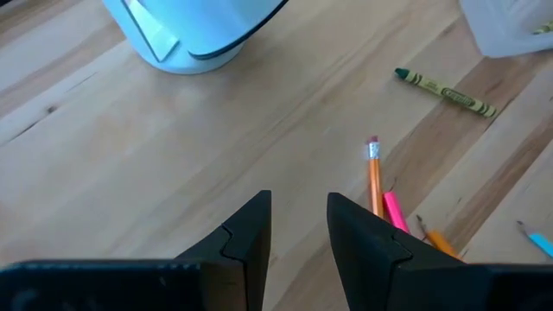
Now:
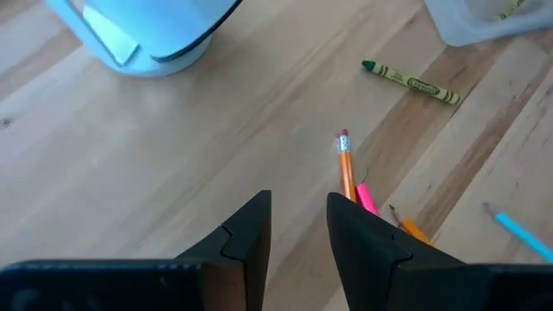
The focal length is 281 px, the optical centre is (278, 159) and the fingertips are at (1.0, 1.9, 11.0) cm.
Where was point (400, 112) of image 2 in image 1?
[432, 122]
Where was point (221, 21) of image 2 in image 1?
[263, 22]
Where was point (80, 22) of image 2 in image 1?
[128, 17]
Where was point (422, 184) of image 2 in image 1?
[451, 196]
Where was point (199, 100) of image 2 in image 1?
[231, 99]
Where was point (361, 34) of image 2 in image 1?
[396, 41]
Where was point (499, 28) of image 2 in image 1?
[541, 42]
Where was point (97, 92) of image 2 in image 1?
[134, 86]
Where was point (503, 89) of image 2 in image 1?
[543, 104]
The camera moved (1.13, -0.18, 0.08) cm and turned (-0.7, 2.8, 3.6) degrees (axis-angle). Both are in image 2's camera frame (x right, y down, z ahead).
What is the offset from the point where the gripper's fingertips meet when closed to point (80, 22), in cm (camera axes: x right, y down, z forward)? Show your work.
Match in image 1: (128, 17)
Lens distortion: small
Corrected for the turn = (128, 17) rotated by (0.7, -2.8, -3.6) degrees = (100, 19)
Shift in x = 100 - 80 = 20 px
Pixels from centre = 100 - 278 = -178 px
Depth = (focal length * move right - pixels from centre * move ahead) / shift = (281 * 1.13 - (-178) * 0.08) / 20 = (317.53 - (-14.24)) / 20 = 331.77 / 20 = 16.6 cm
Right of the camera ~ -11.9 cm
Down from the camera ~ -8.2 cm
From the fingertips = (right, down, depth) - fingertips = (-11.9, -8.2, 16.6) - (1.0, 1.9, 11.0) = (-12.9, -10.1, 5.6) cm
Between the fingers? no
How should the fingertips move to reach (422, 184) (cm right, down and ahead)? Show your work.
Match in image 1: (451, 196)
Lens distortion: small, but there's too little parallax to triangulate reliably
Depth ~ 22.5 cm
Right of the camera = (x - centre x) * depth / focal length = (422 - 278) * 22.5 / 281 = 11.5 cm
Down from the camera = (y - centre y) * depth / focal length = (184 - 159) * 22.5 / 281 = 2.0 cm
From the fingertips = (right, down, depth) - fingertips = (11.5, 2.0, 22.5) - (1.0, 1.9, 11.0) = (10.5, 0.1, 11.5) cm
Between the fingers? no
